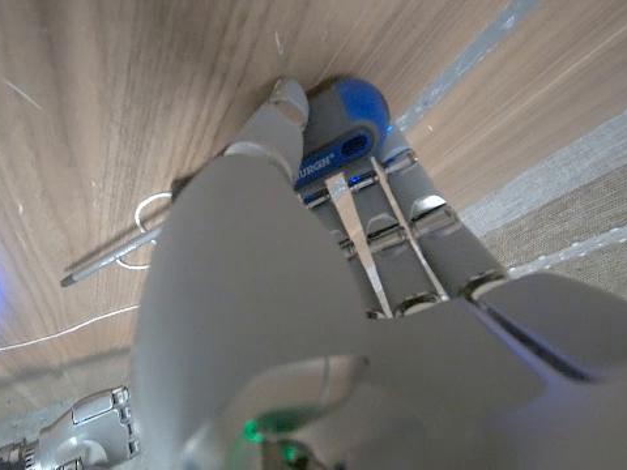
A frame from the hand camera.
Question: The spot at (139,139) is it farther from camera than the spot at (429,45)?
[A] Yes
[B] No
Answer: B

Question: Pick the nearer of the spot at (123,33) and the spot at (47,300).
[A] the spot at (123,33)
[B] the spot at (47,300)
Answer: A

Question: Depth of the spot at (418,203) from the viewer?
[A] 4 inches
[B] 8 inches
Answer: A

